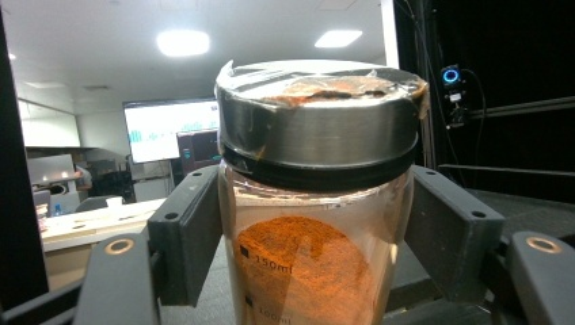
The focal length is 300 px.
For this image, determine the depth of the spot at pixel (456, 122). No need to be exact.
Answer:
111 cm
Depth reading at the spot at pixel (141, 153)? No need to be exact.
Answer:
431 cm
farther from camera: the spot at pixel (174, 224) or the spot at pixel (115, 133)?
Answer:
the spot at pixel (115, 133)
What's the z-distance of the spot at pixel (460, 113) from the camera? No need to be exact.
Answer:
112 cm
